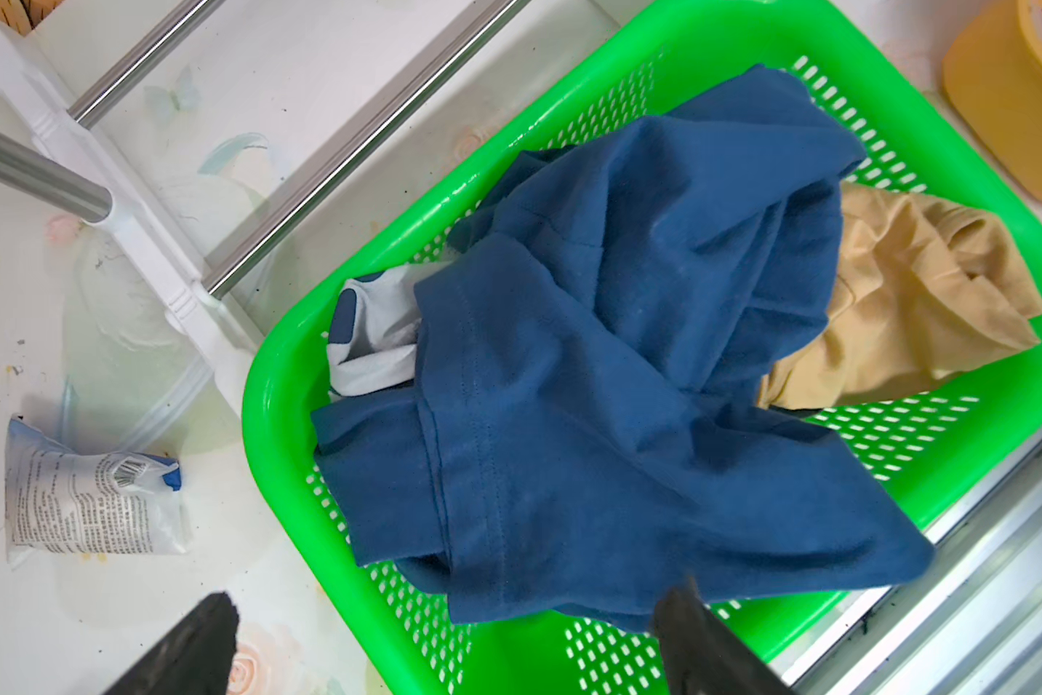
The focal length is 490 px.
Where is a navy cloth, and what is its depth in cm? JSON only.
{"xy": [577, 469], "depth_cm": 20.8}
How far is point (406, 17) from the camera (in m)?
0.376
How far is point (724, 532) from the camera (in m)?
0.191
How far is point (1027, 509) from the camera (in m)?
0.316
